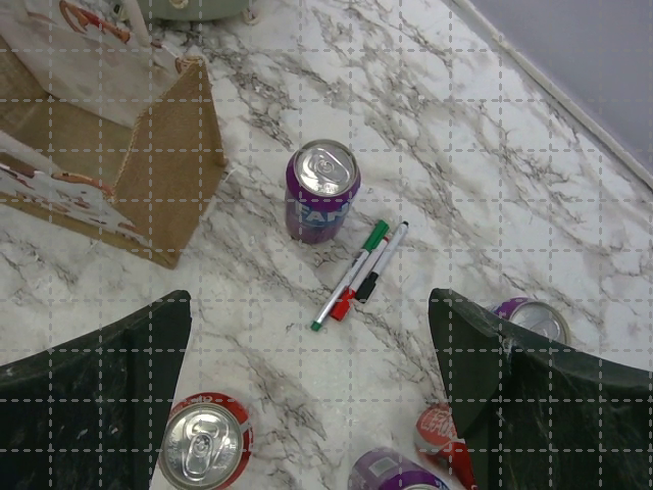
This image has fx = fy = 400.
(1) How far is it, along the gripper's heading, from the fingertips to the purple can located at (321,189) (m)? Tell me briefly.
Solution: Estimated 0.17 metres.
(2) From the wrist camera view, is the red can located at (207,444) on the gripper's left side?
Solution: Yes.
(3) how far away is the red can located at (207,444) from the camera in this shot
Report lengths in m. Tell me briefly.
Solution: It's about 0.26 metres away.
